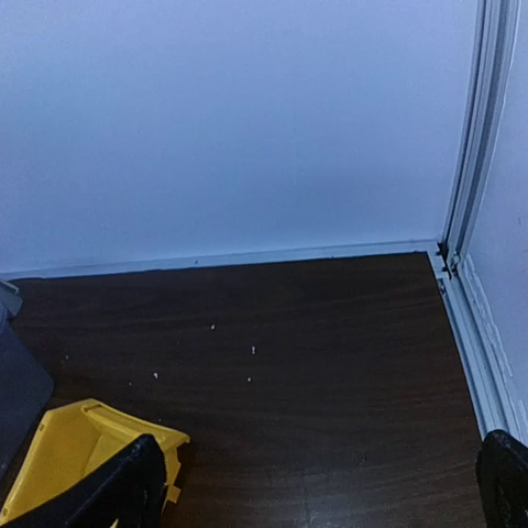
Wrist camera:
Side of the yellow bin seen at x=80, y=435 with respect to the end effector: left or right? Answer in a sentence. Relative to my fingers, the yellow bin seen at x=80, y=435 is on my left.
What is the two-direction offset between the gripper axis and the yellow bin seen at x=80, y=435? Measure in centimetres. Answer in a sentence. Aligning the claw with the yellow bin seen at x=80, y=435 in the gripper's frame takes 23.1 cm to the left and 18.1 cm down.
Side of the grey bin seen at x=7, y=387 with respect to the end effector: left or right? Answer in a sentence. Relative to my fingers, the grey bin seen at x=7, y=387 is on my left.
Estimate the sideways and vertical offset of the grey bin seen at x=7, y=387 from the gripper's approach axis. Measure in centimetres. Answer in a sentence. To line the gripper up with the grey bin seen at x=7, y=387 in its own frame, it should move 32.1 cm to the left and 14.3 cm down.
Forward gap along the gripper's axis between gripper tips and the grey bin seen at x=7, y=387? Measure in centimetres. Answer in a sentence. In the gripper's forward direction, the gap from the tips to the grey bin seen at x=7, y=387 measures 13.8 cm.
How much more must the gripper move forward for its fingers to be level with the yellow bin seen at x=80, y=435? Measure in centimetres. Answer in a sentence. The approach-axis offset between the TCP and the yellow bin seen at x=80, y=435 is 13.0 cm.
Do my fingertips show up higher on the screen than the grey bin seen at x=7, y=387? No.
